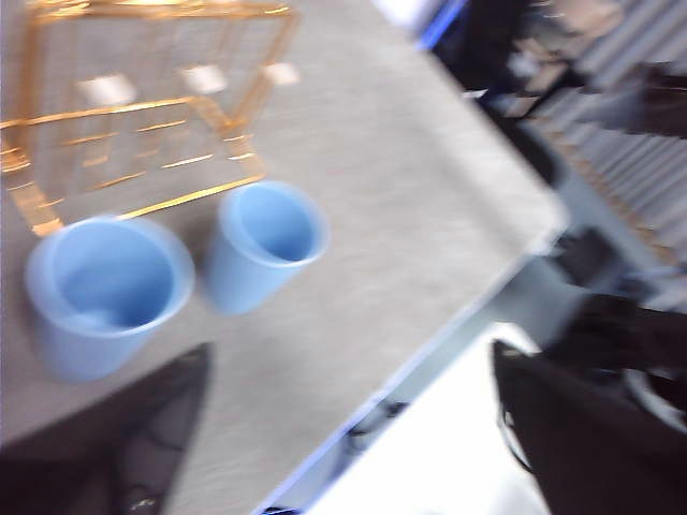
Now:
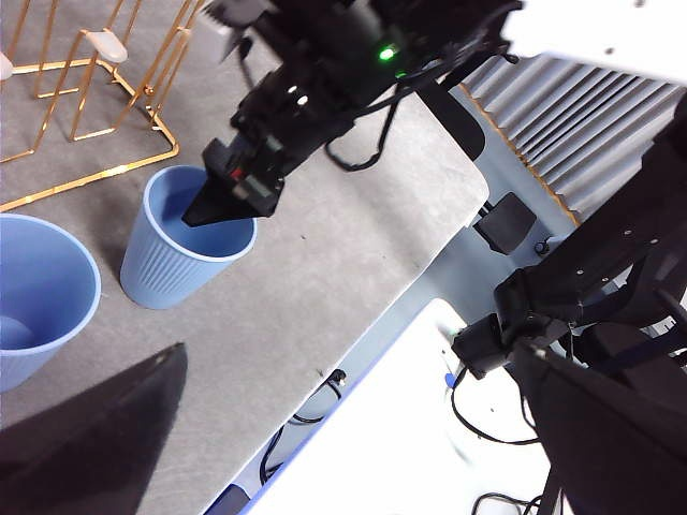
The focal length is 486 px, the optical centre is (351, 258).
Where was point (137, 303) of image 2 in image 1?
[215, 307]
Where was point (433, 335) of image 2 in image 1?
hidden
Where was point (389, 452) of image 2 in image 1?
[444, 472]
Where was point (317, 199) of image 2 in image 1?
[384, 221]
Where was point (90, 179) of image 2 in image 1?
[183, 197]
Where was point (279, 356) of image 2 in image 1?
[340, 367]
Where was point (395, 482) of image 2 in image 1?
[450, 503]
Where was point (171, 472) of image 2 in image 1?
[234, 463]
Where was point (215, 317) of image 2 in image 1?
[282, 325]
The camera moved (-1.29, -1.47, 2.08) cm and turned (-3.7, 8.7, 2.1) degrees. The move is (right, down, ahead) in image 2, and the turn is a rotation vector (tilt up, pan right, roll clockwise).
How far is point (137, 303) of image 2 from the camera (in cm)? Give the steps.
Same point in image 1: (215, 307)
Lens distortion: small
Corrected for the turn = (215, 307) rotated by (3.7, -8.7, -2.1) degrees = (134, 284)
Disparity in y = 284 − 303 = -19 px
Pixels from centre = 284 − 258 = 26 px
Depth = (focal length × move down − pixels from centre × move ahead) ÷ disparity = (486 × (-1.47) − 26 × 2.08) ÷ (-19) = (-714.42 − 54.08) ÷ (-19) = -768.5 ÷ (-19) = 40.4 cm
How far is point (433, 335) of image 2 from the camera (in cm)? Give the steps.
Same point in image 1: hidden, so can't triangulate
Estimated depth ≈ 60.9 cm
